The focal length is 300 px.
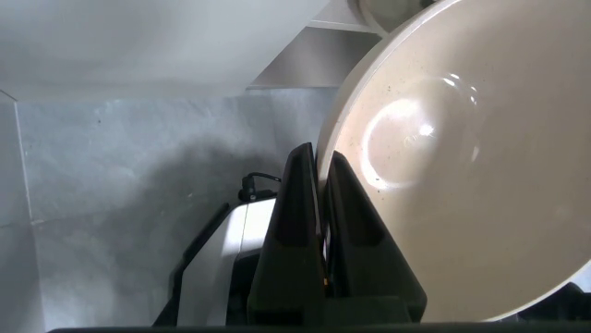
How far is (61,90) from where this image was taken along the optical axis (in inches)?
19.12

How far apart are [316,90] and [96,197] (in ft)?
1.976

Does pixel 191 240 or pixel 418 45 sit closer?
pixel 418 45

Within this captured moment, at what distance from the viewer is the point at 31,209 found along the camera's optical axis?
59.0cm

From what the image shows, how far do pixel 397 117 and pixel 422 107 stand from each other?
0.015 meters

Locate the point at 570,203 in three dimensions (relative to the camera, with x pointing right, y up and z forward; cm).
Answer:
(13.5, -1.6, 14.5)

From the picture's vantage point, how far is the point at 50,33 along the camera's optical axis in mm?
295

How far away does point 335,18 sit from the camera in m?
0.441

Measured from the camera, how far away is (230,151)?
29.87 inches

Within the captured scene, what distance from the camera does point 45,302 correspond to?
61.5 cm

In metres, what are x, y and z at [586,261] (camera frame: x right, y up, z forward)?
(0.130, -0.041, 0.132)

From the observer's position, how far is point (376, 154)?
6.36 inches

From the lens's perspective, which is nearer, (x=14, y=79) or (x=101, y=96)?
(x=14, y=79)

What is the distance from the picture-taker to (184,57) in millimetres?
418

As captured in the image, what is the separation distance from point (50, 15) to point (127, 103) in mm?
410

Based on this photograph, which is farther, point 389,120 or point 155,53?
point 155,53

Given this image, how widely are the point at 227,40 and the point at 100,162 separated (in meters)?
0.443

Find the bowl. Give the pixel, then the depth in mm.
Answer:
(462, 166), 172 mm
